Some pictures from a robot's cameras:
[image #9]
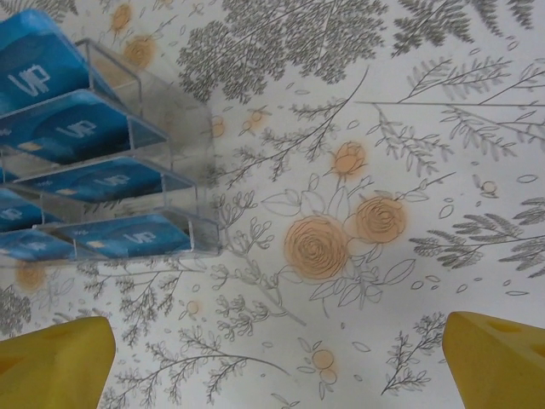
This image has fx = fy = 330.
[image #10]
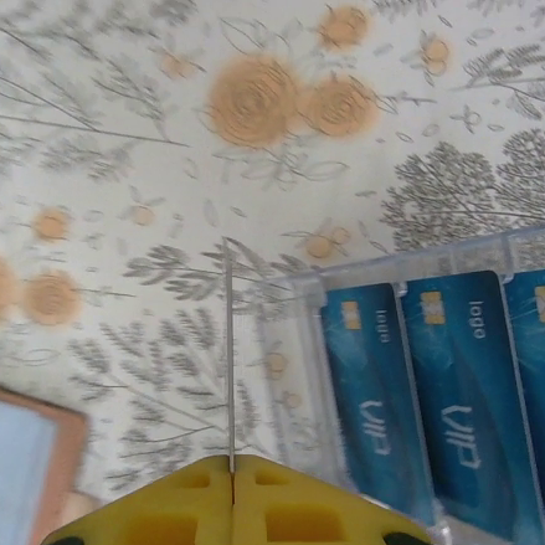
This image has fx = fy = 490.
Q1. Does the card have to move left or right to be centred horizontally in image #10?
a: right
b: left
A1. b

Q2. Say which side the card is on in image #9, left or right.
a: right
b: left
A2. b

